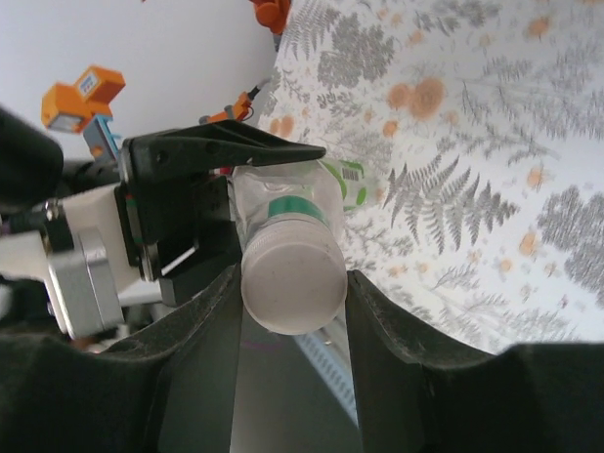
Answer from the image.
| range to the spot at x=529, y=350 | 3 cm |
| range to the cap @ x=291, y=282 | 13 cm |
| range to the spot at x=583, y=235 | 30 cm |
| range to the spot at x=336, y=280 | 13 cm |
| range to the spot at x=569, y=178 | 31 cm |
